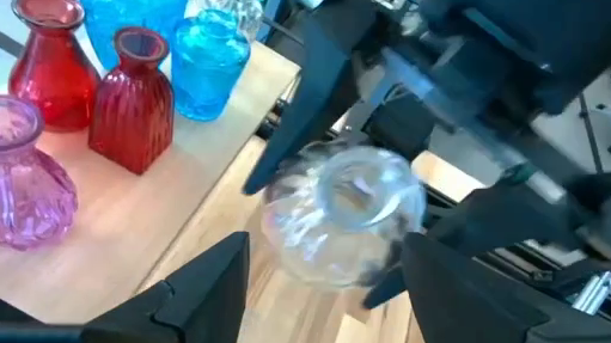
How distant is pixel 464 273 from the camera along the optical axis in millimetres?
79

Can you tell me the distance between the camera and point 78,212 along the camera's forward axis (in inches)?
11.25

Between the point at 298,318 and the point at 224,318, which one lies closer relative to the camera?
the point at 224,318

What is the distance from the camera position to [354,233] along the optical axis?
0.442 ft

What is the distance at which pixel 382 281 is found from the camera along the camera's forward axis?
153 millimetres

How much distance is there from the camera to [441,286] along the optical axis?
8.5cm

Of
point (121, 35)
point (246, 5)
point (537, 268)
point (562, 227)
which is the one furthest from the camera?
point (537, 268)

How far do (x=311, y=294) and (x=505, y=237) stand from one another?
0.375 meters

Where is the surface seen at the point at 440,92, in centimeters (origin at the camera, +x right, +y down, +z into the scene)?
(5.0, -2.9, 14.7)

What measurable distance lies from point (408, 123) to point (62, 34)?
38.9 centimetres

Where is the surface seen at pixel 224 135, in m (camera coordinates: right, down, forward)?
(-0.082, -0.036, 0.388)

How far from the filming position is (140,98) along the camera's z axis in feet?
0.919

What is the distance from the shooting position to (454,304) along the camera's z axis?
0.260 feet

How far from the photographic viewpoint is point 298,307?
18.33 inches

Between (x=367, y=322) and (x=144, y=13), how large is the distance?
0.422m

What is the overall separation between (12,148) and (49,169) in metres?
0.046

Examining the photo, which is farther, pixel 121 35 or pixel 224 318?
pixel 121 35

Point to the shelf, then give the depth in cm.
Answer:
[116, 222], 29.3 cm
